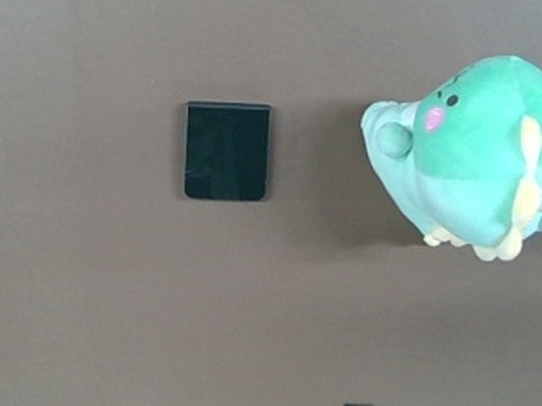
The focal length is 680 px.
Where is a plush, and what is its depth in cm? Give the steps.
Position in the image: (478, 162)
Edge pixels: (449, 79), (518, 252)
Apparent size = sqrt((518 - 449)^2 + (252 - 79)^2) = 186 px
Real size: about 12.1 cm
Distance = focal length * real size / apparent size = 680 * 12.1 / 186 = 44.2 cm
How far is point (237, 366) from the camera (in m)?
0.629
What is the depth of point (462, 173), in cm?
42.5
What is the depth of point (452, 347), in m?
0.621
